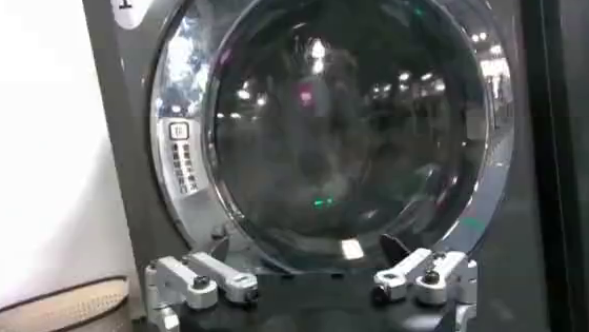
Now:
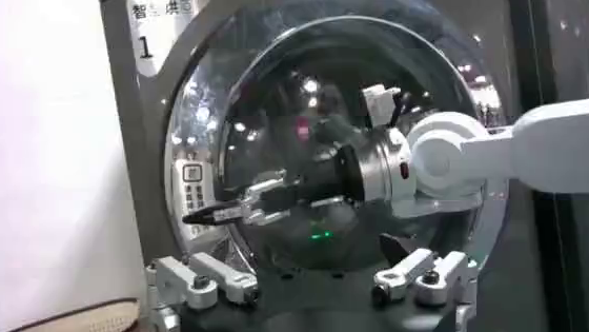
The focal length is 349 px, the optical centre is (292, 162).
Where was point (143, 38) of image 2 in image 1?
out of view
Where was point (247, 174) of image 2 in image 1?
[238, 137]
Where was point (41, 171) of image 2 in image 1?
[22, 147]
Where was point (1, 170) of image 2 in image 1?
out of view
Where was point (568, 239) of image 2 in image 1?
[569, 206]
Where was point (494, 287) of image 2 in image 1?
[494, 256]
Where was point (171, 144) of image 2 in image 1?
[157, 104]
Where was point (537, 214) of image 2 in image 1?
[539, 180]
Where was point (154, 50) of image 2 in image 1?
out of view
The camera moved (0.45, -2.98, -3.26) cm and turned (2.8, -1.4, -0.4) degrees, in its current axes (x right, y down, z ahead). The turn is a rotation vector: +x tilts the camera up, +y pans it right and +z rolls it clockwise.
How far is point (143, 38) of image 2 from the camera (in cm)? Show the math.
In image 1: out of view, so can't triangulate
Depth ≈ 49.7 cm
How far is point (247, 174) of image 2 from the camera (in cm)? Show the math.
In image 1: (238, 137)
Lens distortion: small
Corrected for the turn = (238, 137) rotated by (-2.8, 1.4, 0.4) degrees = (247, 154)
Disparity in y = 154 − 174 = -20 px
Pixels from centre = 154 − 162 = -8 px
Depth = (focal length × move down − pixels from centre × move ahead) / disparity = (349 × (-2.98) − (-8) × (-3.26)) / (-20) = (-1040.02 − 26.08) / (-20) = -1066.1 / (-20) = 53.3 cm
